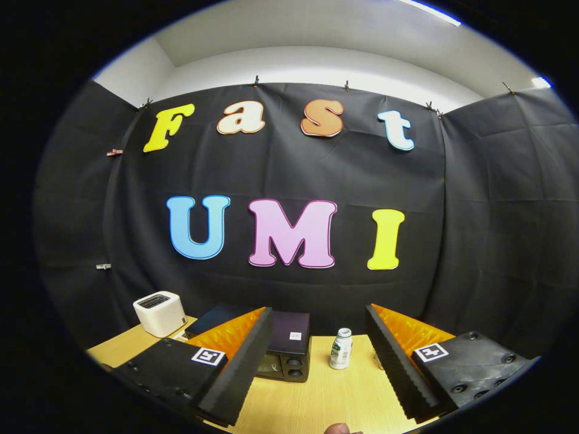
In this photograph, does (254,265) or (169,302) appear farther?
(254,265)

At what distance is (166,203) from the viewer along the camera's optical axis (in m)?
0.904

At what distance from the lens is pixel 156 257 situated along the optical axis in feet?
2.897

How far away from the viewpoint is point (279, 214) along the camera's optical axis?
890mm

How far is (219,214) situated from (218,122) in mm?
590

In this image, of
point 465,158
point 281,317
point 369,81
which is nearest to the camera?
point 281,317

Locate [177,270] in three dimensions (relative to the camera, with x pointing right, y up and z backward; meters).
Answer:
(-0.597, -0.307, -0.881)

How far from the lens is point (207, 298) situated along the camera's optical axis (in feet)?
2.865

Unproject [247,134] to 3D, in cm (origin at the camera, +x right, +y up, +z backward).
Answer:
(-23.0, 48.3, -92.7)

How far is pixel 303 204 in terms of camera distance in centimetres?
89.6

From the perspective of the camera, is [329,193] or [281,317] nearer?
[281,317]

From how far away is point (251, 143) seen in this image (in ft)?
3.028

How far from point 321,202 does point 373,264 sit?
0.425 metres

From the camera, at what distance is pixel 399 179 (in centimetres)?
90.8

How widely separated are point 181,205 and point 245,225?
0.368 m

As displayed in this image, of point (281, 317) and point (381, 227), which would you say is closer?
point (281, 317)

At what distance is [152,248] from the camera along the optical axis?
2.908ft

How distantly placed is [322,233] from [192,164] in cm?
78.2

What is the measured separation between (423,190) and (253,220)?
0.917 m

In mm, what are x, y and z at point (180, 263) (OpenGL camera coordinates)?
(-571, -262, -884)

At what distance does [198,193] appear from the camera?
2.982 feet

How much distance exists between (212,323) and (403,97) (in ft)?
5.938

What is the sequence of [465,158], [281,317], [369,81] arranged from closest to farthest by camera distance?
[281,317], [465,158], [369,81]
